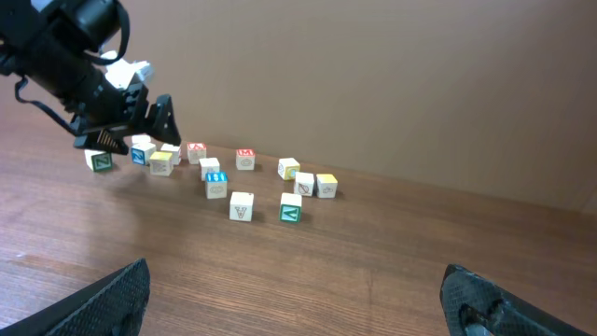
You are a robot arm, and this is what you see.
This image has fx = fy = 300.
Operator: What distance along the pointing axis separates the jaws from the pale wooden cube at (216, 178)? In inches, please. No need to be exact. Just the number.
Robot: 14
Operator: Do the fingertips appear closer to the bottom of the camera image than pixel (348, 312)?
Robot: no
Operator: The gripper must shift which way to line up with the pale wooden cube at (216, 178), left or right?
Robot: left
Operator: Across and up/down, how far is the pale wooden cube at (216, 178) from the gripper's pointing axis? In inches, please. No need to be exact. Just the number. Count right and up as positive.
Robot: -5, -5
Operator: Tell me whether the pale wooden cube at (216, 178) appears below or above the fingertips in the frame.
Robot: above
